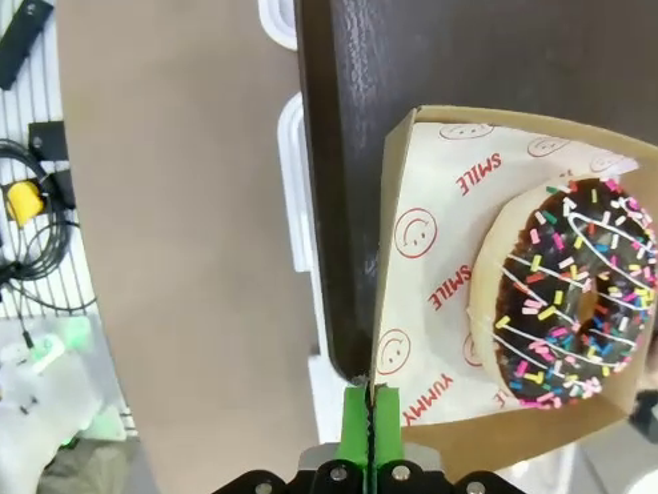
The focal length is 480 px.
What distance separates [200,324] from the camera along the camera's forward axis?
0.543m

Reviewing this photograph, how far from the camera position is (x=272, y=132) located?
0.482m

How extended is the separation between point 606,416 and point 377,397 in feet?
0.484

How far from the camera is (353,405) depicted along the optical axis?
0.146 metres

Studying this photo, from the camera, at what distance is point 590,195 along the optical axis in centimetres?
15.6

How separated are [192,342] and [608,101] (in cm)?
49.2

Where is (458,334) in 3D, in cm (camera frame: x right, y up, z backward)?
(5.2, -3.5, -18.7)

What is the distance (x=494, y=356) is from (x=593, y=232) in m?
0.058

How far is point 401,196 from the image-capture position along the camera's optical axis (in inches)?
6.58

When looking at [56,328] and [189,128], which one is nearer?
[189,128]

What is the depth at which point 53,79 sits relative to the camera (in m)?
0.614

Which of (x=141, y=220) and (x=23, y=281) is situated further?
(x=23, y=281)

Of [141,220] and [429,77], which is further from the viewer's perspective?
[141,220]

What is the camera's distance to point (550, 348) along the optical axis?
16.5cm

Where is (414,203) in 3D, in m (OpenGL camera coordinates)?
(0.030, 0.016, -0.169)

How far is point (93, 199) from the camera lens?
20.05 inches

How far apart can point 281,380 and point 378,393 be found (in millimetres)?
433

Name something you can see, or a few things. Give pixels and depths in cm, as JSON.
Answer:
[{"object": "cardboard tray", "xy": [453, 350], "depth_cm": 18.8}]
